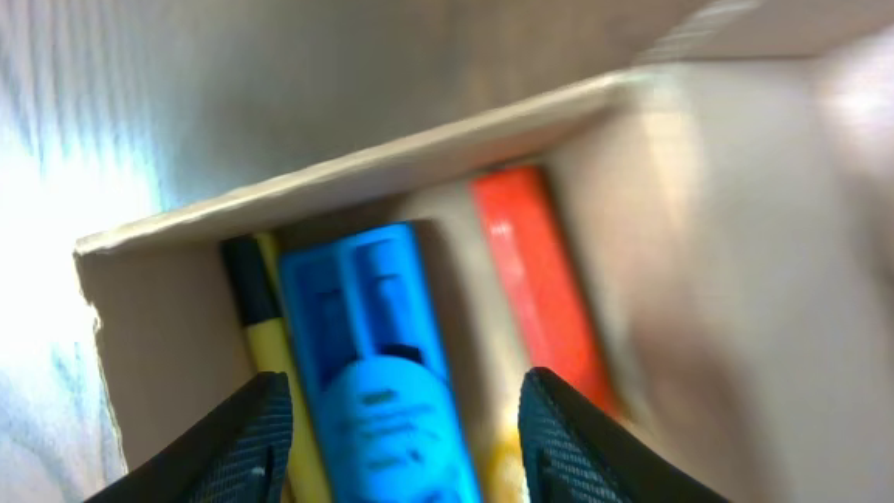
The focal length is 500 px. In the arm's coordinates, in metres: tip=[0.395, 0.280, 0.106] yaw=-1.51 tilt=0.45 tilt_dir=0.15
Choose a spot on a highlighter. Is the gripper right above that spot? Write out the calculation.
Highlighter: at (248, 273)
Going straight down, the gripper lands at: (412, 321)
Offset right in the image ≈ -0.062 m
Offset up in the image ≈ 0.017 m
Image right, in the arm's axes = (cos(yaw), sin(yaw)) = (cos(-1.51), sin(-1.51)) = (0.061, -0.998)
Image up, in the arm's axes = (-sin(yaw), cos(yaw)) = (0.998, 0.061)
Move = offset right × image right + offset up × image up = -0.062 × (0.061, -0.998) + 0.017 × (0.998, 0.061) = (0.013, 0.063) m
Target = tip + move = (0.395, 0.280) + (0.013, 0.063) = (0.408, 0.343) m
Length of the move = √(0.013² + 0.063²) = 0.064 m
Lined up (within 0.02 m)? 0.064 ≥ 0.02, so no
